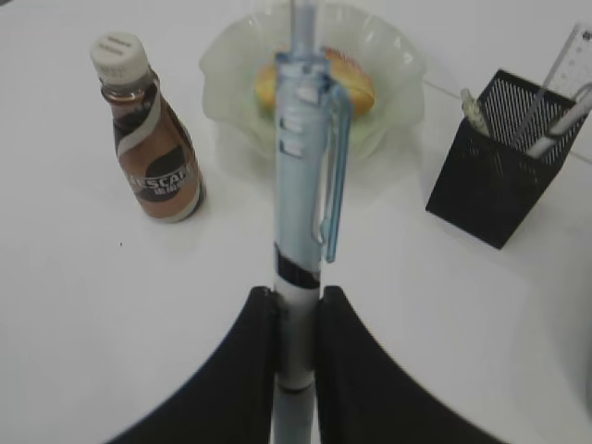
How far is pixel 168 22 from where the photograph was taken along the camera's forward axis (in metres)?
0.572

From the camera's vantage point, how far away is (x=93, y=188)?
43.1 centimetres

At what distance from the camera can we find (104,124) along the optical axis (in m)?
0.477

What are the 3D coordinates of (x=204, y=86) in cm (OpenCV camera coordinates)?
(-8.7, -11.1, 42.9)

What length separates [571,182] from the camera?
432 millimetres

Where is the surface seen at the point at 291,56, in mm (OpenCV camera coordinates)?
(-1, -28, 86)

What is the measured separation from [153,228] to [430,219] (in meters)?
0.248

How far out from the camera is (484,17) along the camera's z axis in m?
0.569

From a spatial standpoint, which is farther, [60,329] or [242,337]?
[60,329]

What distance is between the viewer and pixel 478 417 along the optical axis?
1.039ft

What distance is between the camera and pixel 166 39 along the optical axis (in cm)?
55.5

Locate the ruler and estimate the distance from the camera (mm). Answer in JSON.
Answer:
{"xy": [562, 70], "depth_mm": 331}

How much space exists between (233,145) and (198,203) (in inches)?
3.19

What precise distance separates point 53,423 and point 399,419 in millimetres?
336

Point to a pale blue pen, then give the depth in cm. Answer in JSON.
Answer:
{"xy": [303, 186], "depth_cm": 9.5}

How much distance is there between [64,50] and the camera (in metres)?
0.546

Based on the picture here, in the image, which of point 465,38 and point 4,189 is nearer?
point 4,189

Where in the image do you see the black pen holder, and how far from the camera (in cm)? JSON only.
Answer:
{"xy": [490, 177], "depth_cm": 34.1}

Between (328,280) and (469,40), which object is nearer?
(328,280)

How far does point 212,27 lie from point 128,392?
1.403ft
